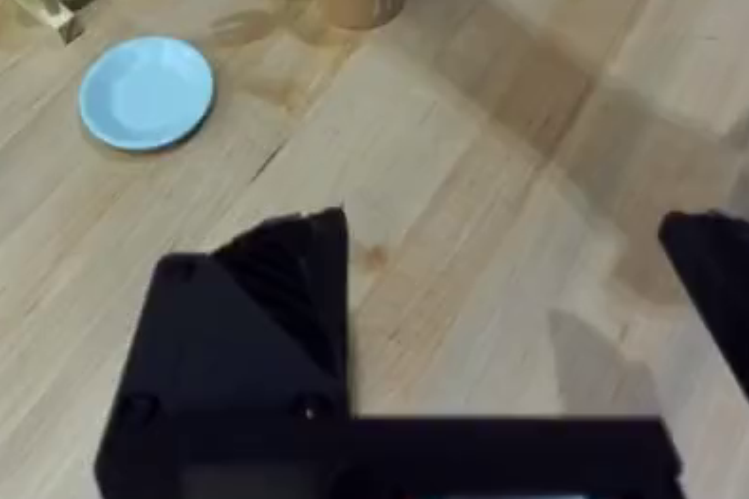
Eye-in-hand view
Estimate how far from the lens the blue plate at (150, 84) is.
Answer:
Approximately 422 millimetres.
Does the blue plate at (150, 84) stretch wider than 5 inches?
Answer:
Nope.
